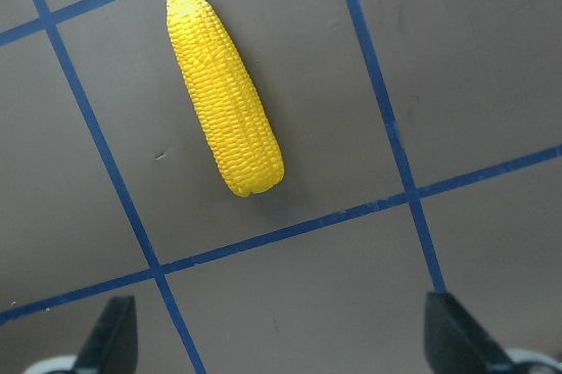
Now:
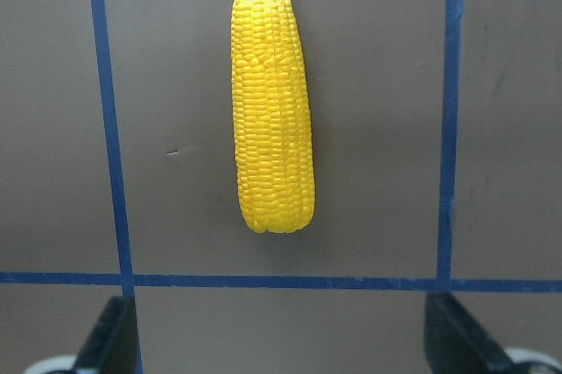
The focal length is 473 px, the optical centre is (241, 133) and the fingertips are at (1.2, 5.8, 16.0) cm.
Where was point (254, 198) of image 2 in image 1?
[231, 170]
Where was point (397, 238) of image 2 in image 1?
[363, 169]
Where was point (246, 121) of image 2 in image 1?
[205, 111]
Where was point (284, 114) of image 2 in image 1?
[232, 97]
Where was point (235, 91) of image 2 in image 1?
[190, 90]
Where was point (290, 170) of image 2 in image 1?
[252, 138]
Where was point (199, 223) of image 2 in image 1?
[198, 205]
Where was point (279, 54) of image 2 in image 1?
[213, 51]
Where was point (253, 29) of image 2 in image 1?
[187, 37]
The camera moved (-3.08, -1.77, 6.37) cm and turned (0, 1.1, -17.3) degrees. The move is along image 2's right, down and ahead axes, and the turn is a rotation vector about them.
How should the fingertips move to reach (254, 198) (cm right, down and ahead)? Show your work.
Same point in image 1: (231, 170)
Lens distortion: small
Without the rotation = (231, 170) rotated by (0, -1.1, 17.3) degrees = (211, 164)
Shift in x = 211 - 254 = -43 px
Pixels from centre = 211 - 241 = -30 px
Depth = (focal length · move right - pixels from centre · move ahead) / shift = (473 · (-3.08) - (-30) · 6.37) / (-43) = (-1456.84 - (-191.1)) / (-43) = -1265.74 / (-43) = 29.4 cm
Right of the camera = (x - centre x) · depth / focal length = (254 - 241) · 29.4 / 473 = 0.8 cm
Down from the camera = (y - centre y) · depth / focal length = (198 - 133) · 29.4 / 473 = 4.0 cm
Offset = (right, down, depth) - fingertips = (0.8, 4.0, 29.4) - (1.2, 5.8, 16.0) = (-0.4, -1.8, 13.4) cm
If I closed now, would that point be between the fingertips? no
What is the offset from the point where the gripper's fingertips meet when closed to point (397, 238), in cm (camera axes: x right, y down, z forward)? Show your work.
Same point in image 1: (363, 169)
Lens distortion: small
Without the rotation = (363, 169) rotated by (0, -1.1, 17.3) degrees = (337, 202)
Shift in x = 337 - 397 = -60 px
Pixels from centre = 337 - 241 = 96 px
Depth = (focal length · move right - pixels from centre · move ahead) / shift = (473 · (-3.08) - 96 · 6.37) / (-60) = (-1456.84 - 611.52) / (-60) = -2068.36 / (-60) = 34.5 cm
Right of the camera = (x - centre x) · depth / focal length = (397 - 241) · 34.5 / 473 = 11.4 cm
Down from the camera = (y - centre y) · depth / focal length = (238 - 133) · 34.5 / 473 = 7.7 cm
Offset = (right, down, depth) - fingertips = (11.4, 7.7, 34.5) - (1.2, 5.8, 16.0) = (10.2, 1.9, 18.5) cm
If I closed now, would that point be between the fingertips? no
